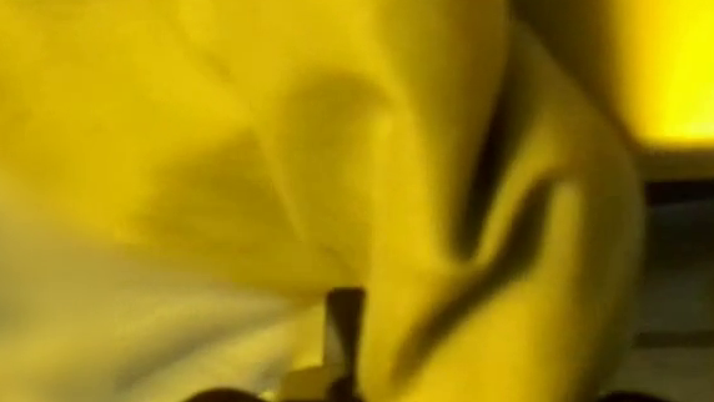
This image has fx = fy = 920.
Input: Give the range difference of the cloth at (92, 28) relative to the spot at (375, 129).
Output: ~2.4 centimetres
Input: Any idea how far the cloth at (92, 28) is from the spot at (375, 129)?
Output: ~5.1 centimetres
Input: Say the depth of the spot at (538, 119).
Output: ~10.9 centimetres
